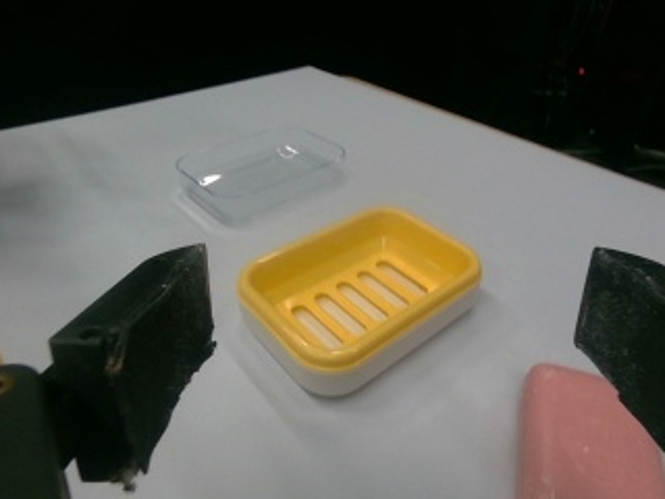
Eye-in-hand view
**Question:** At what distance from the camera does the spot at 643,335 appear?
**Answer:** roughly 0.074 metres

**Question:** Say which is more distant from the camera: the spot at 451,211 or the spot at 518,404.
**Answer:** the spot at 451,211

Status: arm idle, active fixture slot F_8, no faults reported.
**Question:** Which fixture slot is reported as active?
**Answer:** F_8

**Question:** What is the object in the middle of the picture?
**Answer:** A yellow and white soap dish

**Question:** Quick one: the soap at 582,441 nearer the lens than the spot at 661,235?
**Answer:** yes

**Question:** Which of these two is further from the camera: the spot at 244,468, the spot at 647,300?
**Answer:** the spot at 244,468

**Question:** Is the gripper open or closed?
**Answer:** The gripper is open.

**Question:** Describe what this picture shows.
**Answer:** A robot gripper's two dark fingers frame a white table holding a yellow and white slotted dish, a clear plastic lid or tray, and a pink bar.

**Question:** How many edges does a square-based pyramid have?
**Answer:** Eight edges

